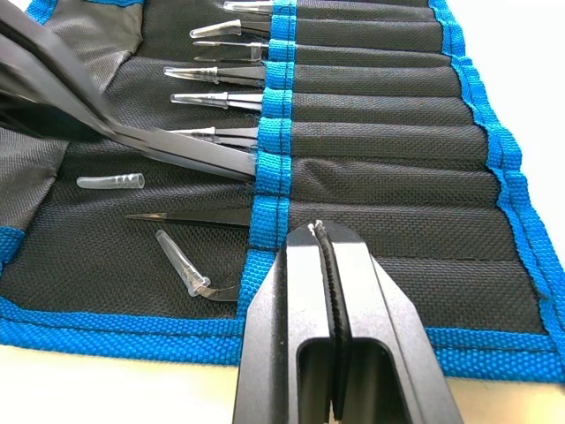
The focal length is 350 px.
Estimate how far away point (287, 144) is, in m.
0.12
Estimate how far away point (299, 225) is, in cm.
10.6
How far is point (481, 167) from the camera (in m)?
0.12
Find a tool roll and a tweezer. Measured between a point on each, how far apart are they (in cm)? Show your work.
Tool roll: at (383, 141), depth ≈ 12.8 cm
Tweezer: at (252, 75), depth ≈ 14.7 cm
Gap in the image plane ≈ 6.0 cm
Depth gap = 14.7 - 12.8 = 1.9 cm
Distance = √(gap in the image plane² + depth gap²) = √(6.0² + 1.9²) = 6.3 cm
